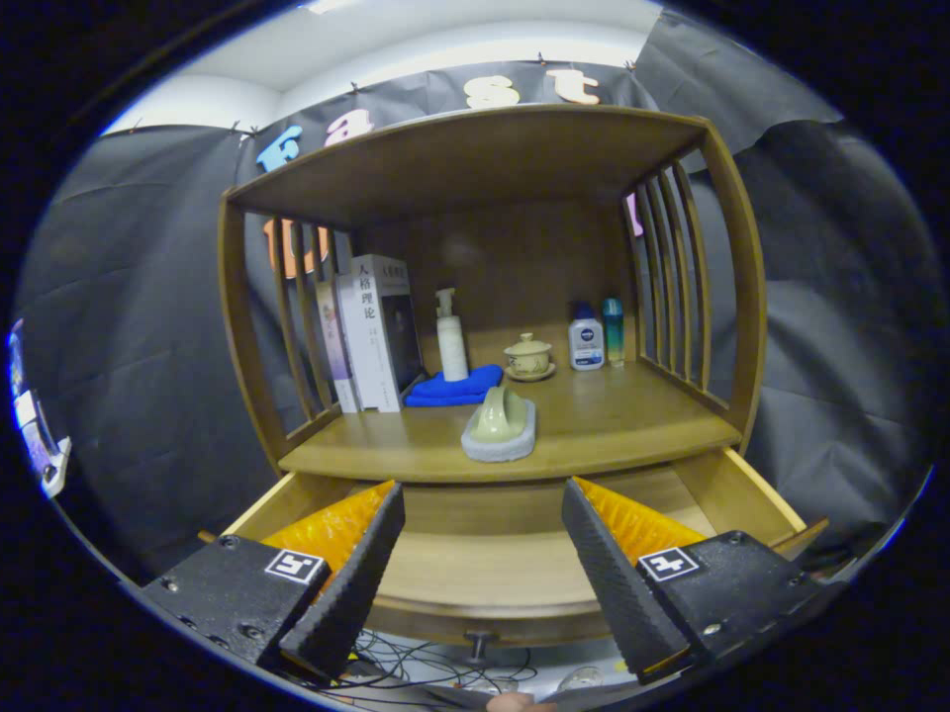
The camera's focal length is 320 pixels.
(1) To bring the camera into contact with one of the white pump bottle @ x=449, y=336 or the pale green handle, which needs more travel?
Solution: the white pump bottle
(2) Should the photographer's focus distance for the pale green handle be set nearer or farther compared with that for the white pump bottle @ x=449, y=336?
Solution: nearer
